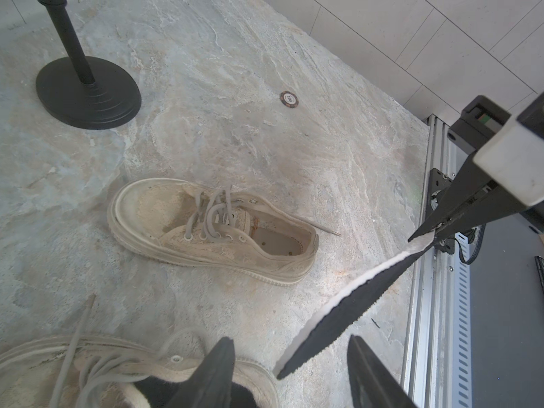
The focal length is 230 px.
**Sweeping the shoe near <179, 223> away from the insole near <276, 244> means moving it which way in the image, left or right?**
Left

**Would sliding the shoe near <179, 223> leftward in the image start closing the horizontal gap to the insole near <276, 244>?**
No

